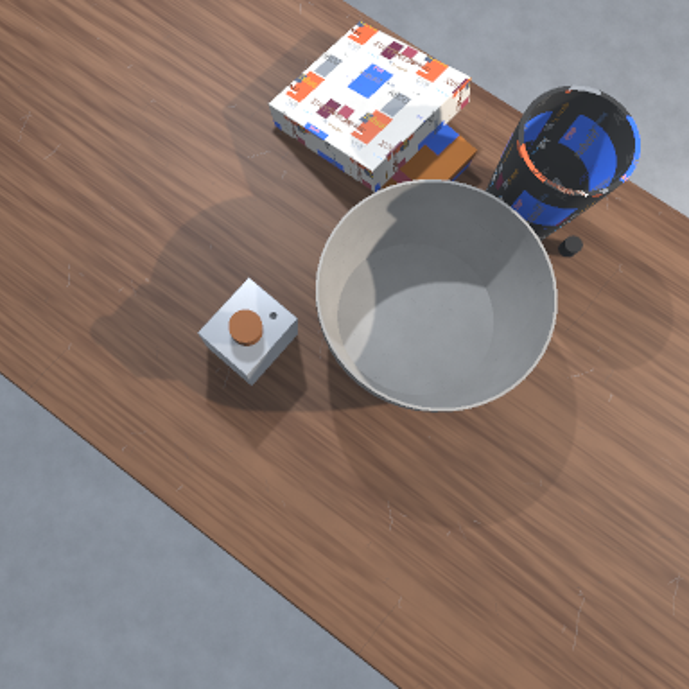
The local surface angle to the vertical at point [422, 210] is 14 deg.
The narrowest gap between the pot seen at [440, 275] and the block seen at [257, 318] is 1.7 centimeters.
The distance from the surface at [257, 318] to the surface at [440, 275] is 18.8 centimeters.
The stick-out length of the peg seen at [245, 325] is 1.5 centimeters.
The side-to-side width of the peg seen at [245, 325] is 2.7 centimeters.
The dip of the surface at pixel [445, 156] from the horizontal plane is 0 deg.
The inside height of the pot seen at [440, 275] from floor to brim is 8.2 centimeters.
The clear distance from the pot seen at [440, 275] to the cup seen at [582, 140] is 0.9 centimeters.
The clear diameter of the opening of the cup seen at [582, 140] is 8.3 centimeters.
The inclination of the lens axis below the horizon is 77 deg.
